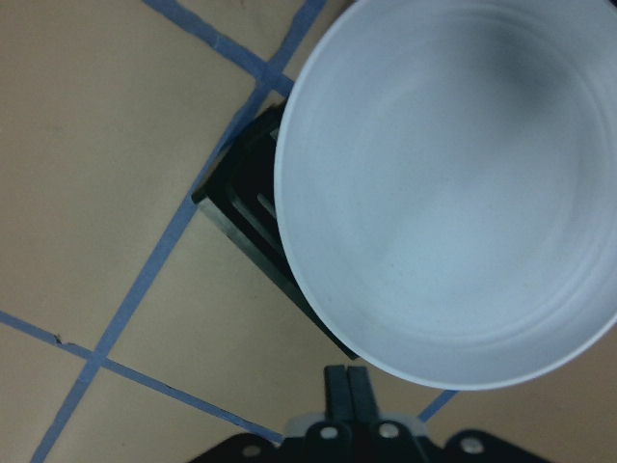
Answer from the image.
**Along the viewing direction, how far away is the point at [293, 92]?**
about 0.184 meters

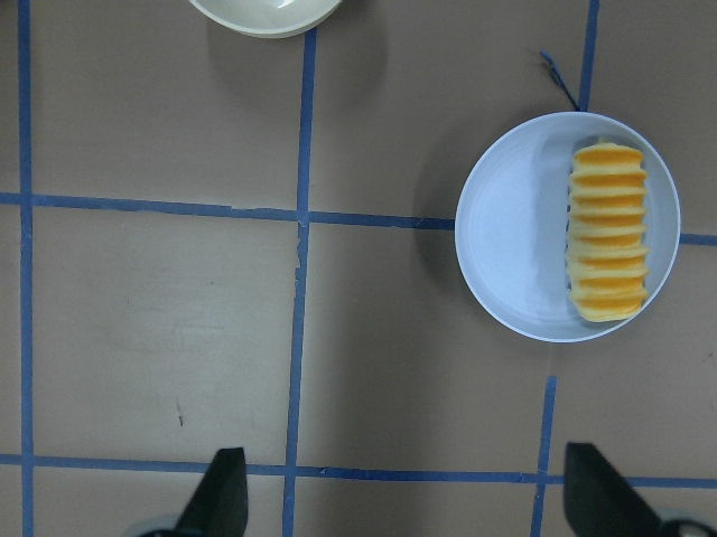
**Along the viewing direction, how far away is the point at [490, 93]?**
about 0.462 meters

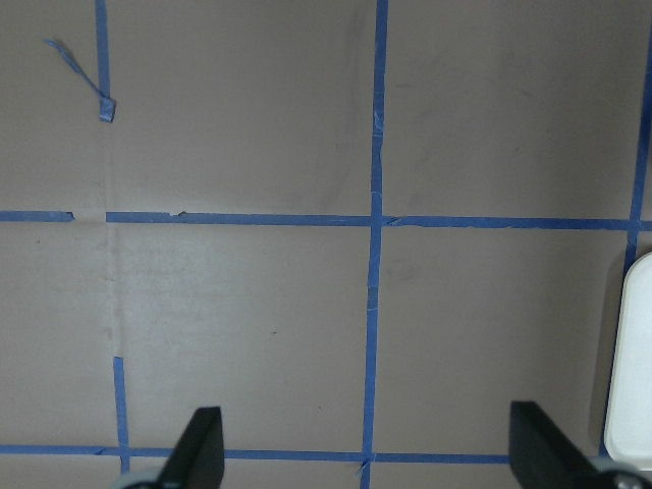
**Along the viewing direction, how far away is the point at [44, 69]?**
about 0.417 meters

